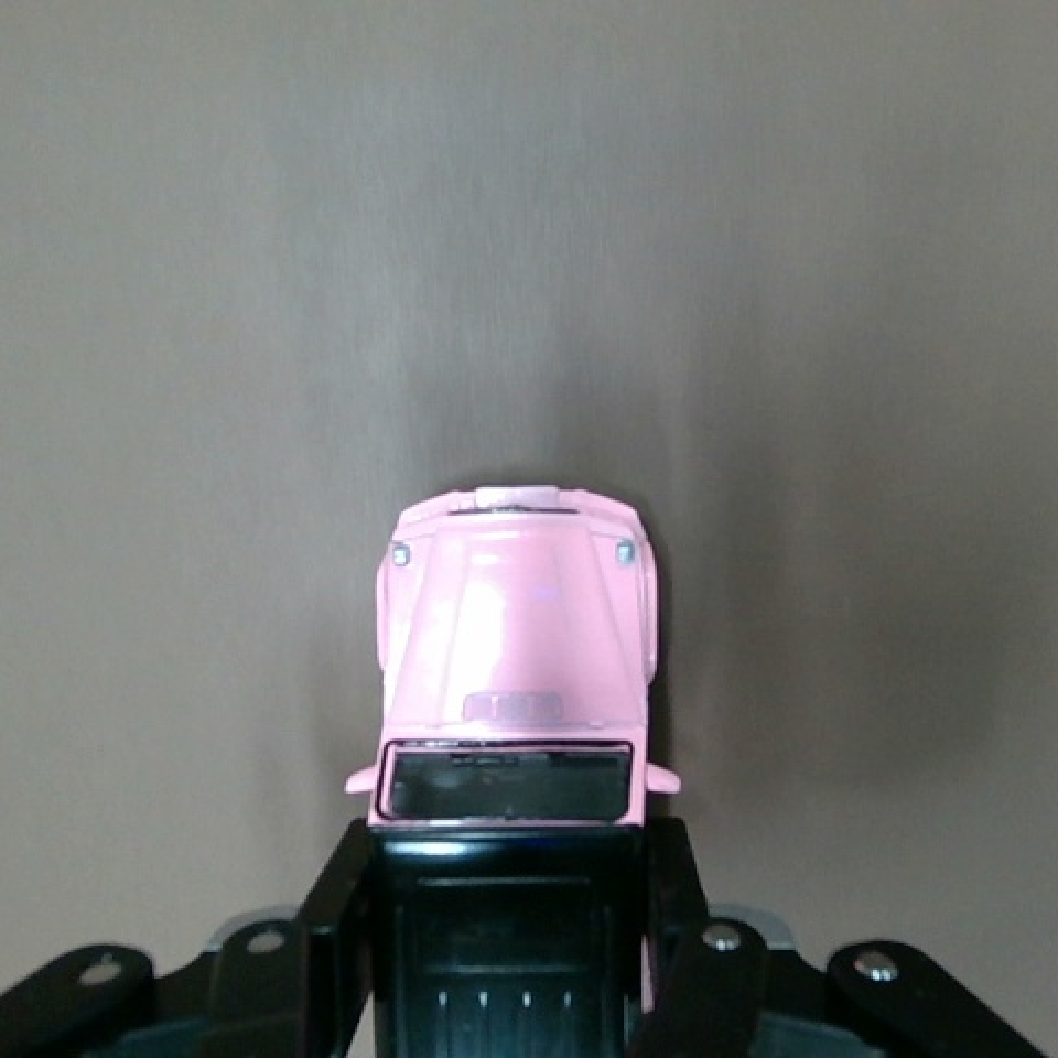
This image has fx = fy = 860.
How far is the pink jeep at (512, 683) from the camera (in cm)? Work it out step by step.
Actual span: about 5.4 cm
Edges: (512, 488), (512, 823)
Span in pixels = 823 - 488 = 335 px
Distance = focal length * actual span / span in pixels = 860 * 5.4 / 335 = 13.9 cm
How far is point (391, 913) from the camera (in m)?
0.13
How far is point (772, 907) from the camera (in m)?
0.16
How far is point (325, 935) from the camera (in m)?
0.12
